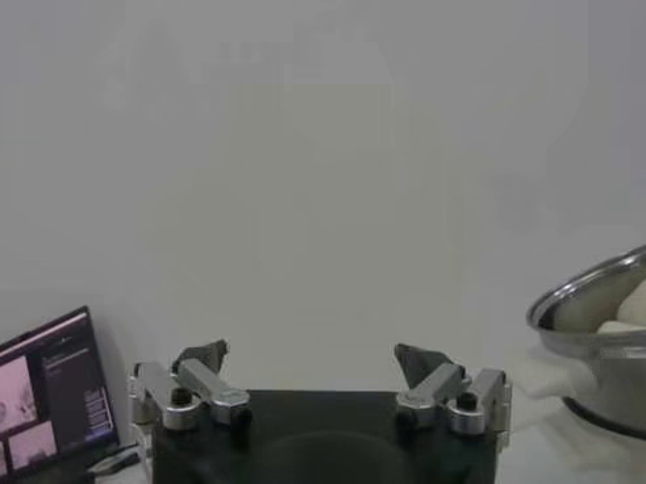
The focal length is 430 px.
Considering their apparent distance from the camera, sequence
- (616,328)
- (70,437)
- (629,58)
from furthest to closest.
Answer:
(70,437) > (629,58) > (616,328)

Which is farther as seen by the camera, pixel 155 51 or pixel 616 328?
pixel 155 51

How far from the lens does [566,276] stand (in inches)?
26.11

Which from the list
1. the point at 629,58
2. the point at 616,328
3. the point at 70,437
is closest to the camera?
the point at 616,328

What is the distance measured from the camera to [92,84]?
33.33 inches

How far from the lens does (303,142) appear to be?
75.4 centimetres

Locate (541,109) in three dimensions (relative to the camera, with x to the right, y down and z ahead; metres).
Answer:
(0.328, -0.199, 0.670)

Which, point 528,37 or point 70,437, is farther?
point 70,437

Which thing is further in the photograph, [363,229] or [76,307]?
[76,307]

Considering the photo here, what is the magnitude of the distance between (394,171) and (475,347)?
1.009 feet

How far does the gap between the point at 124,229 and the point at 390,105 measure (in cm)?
54.7

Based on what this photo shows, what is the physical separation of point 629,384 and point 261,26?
74.7cm

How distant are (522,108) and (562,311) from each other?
0.359 metres

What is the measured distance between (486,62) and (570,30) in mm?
121

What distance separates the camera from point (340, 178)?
2.423ft

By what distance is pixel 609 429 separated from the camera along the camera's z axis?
339 mm

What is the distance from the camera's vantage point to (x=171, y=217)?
0.804 meters

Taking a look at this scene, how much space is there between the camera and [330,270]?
0.739 metres

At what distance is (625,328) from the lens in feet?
1.295

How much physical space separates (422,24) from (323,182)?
0.986 ft

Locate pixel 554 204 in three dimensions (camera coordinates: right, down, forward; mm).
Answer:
(345, -56, 666)

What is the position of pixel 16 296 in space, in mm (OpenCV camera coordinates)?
(-652, 116, 873)

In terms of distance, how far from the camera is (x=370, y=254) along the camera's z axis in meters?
0.726
